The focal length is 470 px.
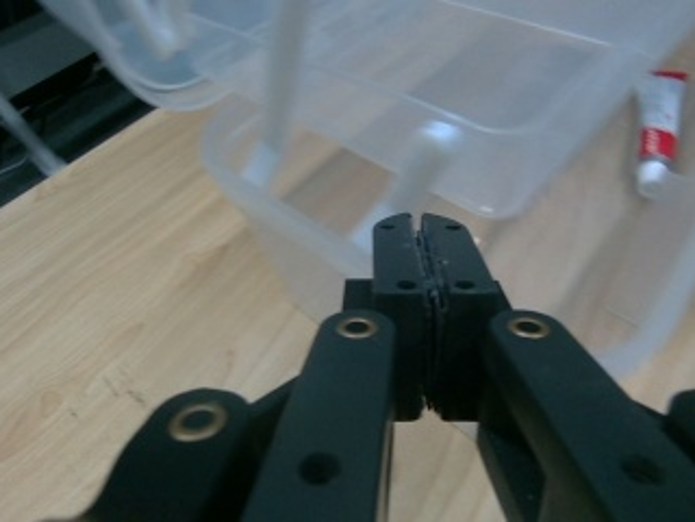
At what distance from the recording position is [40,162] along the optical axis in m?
1.495

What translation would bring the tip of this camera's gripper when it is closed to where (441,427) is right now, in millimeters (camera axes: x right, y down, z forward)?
(24, 72, 98)

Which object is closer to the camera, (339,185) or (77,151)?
(339,185)

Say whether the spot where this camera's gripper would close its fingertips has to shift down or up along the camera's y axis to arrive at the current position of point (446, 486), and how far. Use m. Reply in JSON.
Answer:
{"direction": "down", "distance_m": 0.092}

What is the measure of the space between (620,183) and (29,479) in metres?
0.351

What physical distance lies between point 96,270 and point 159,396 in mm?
110

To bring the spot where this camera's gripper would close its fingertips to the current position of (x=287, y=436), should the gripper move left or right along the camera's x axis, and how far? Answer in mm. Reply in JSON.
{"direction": "left", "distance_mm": 25}

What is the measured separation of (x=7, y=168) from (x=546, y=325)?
191.5 centimetres

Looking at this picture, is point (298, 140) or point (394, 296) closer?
point (394, 296)

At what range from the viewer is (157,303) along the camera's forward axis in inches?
11.15

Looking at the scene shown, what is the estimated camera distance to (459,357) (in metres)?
0.086

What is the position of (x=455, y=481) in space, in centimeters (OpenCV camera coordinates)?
(4.5, 9.2, 19.4)

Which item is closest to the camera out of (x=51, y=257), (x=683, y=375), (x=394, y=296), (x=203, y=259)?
(x=394, y=296)

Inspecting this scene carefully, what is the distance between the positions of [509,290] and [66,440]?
0.234m

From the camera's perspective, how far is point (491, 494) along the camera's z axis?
0.187 m

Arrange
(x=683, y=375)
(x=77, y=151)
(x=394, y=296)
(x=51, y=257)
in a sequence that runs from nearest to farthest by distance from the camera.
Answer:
(x=394, y=296) < (x=683, y=375) < (x=51, y=257) < (x=77, y=151)

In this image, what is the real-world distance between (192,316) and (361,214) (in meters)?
0.116

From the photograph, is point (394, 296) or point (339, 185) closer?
point (394, 296)

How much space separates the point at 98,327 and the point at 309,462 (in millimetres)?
266

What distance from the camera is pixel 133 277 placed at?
300mm

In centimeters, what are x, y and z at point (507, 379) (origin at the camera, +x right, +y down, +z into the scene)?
(2.4, 1.7, 6.8)

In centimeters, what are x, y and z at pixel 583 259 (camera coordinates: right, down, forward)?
(12.8, -0.1, 24.7)

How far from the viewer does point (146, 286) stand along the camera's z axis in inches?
11.56

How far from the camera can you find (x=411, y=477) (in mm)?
198

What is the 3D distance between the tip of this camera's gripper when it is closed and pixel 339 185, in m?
0.212

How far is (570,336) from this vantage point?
0.071 meters

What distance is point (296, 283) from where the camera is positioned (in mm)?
262
